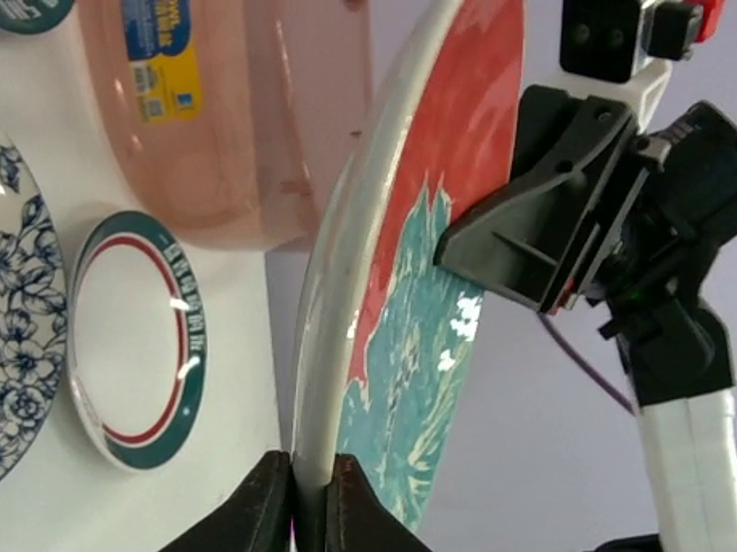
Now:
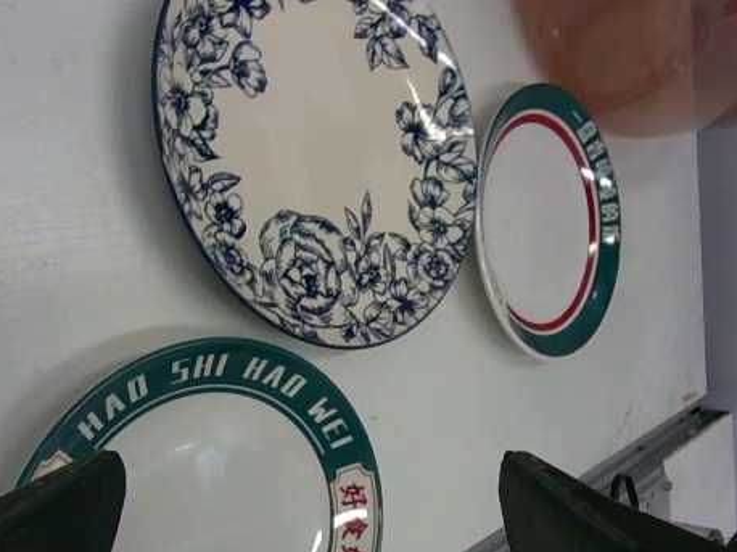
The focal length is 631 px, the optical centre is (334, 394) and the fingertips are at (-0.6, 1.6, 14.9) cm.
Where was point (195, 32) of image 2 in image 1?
out of view
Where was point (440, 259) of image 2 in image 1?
[29, 397]
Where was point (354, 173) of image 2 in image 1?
out of view
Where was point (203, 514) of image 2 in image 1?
out of view
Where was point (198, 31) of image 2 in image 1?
out of view
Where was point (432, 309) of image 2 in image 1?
[22, 454]
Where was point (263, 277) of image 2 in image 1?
out of view
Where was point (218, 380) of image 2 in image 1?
out of view
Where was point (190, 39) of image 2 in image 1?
out of view
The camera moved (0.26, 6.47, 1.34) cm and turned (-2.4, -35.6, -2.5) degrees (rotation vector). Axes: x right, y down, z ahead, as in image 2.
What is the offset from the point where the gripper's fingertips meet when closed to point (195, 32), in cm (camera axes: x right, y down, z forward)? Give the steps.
Match in image 1: out of view, so can't triangulate
Depth by eye ≈ 27.4 cm
Right of the camera ≈ -6.1 cm
Down from the camera ≈ -15.9 cm
Offset = (right, down, depth) - fingertips = (-6.1, -15.9, 27.4) - (-0.6, 1.6, 14.9) = (-5.5, -17.5, 12.5) cm
Between the fingers? no
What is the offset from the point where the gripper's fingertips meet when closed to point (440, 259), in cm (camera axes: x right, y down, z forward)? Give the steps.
Match in image 1: (29, 397)
Lens distortion: small
With the camera's turn undone = (29, 397) rotated by (2.4, 35.6, 2.5) degrees = (444, 367)
Shift in y = 367 - 259 = 108 px
Pixels from centre = 367 - 394 = -27 px
Depth = (focal length · move down - pixels from centre · move ahead) / shift = (631 · 6.47 - (-27) · 1.34) / 108 = (4082.57 - (-36.18)) / 108 = 4118.75 / 108 = 38.1 cm
Right of the camera = (x - centre x) · depth / focal length = (440 - 334) · 38.1 / 631 = 6.4 cm
Down from the camera = (y - centre y) · depth / focal length = (259 - 394) · 38.1 / 631 = -8.2 cm
Offset = (right, down, depth) - fingertips = (6.4, -8.2, 38.1) - (-0.6, 1.6, 14.9) = (7.0, -9.8, 23.2) cm
Between the fingers? no
